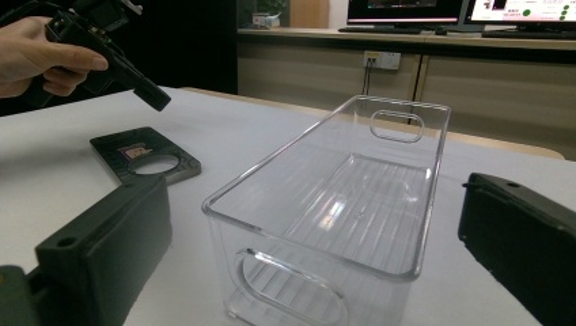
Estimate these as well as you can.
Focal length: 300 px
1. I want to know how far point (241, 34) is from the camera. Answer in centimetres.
135.6 centimeters
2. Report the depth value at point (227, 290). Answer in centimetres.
16.3 centimeters
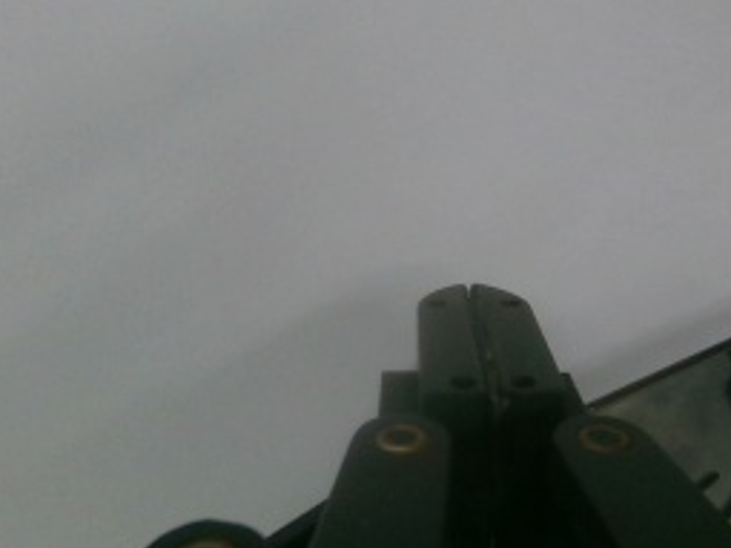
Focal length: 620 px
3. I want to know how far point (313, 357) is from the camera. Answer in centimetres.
11.6 centimeters
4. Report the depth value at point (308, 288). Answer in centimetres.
12.2 centimeters
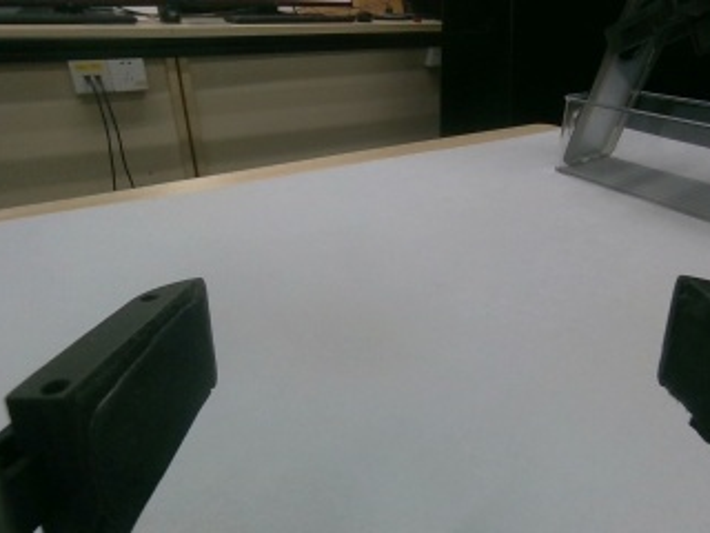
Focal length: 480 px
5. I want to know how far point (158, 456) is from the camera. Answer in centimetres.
7.8 centimeters
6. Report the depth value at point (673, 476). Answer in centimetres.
17.2 centimeters
